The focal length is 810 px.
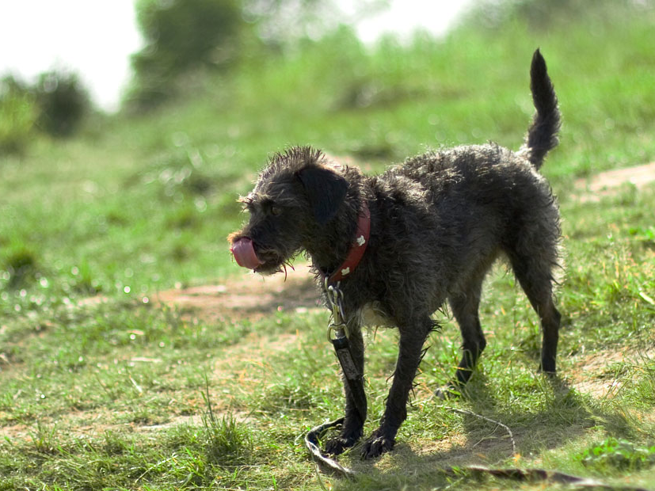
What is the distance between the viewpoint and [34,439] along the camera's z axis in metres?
4.81

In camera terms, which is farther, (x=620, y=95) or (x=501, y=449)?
(x=620, y=95)

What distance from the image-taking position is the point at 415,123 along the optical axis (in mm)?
12217

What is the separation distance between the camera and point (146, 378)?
18.8 ft

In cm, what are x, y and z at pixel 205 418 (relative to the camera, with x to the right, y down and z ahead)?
(-70, 100, 464)

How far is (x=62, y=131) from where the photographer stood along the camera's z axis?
1914cm

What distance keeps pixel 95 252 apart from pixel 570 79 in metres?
7.96

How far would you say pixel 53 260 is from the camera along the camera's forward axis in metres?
8.82

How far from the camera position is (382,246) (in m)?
4.34

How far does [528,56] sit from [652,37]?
7.24 ft

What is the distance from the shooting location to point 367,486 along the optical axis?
393 cm

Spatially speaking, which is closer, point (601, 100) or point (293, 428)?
point (293, 428)

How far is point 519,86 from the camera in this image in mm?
13363

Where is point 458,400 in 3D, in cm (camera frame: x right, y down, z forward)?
(78, 93, 487)

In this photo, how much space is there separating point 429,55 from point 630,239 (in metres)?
11.1

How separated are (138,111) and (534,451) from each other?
74.4ft

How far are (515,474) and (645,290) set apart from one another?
8.17ft

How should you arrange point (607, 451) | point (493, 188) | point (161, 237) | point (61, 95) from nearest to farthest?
point (607, 451), point (493, 188), point (161, 237), point (61, 95)

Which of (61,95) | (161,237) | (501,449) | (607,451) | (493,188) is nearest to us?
(607,451)

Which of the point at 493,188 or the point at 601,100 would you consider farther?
the point at 601,100

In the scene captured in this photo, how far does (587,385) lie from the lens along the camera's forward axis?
4876 millimetres

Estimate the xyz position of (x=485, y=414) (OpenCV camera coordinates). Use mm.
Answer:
(896, 956, 4593)

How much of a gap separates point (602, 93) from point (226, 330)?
23.1ft
